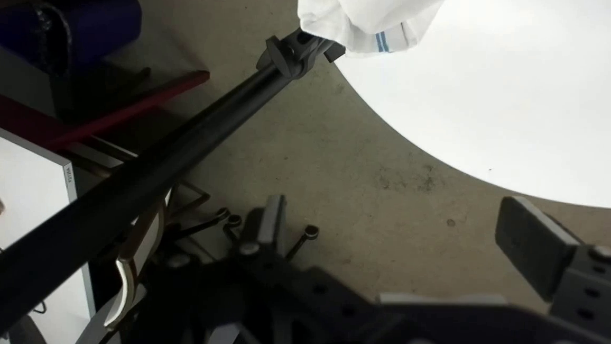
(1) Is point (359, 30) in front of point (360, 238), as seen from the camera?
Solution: yes
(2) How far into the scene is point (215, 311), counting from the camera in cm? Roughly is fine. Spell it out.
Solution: eleven centimetres
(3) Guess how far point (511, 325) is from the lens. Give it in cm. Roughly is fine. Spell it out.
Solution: nine centimetres
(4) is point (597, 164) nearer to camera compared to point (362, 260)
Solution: yes
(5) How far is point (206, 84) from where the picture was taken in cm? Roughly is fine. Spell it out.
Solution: one hundred seventy-five centimetres
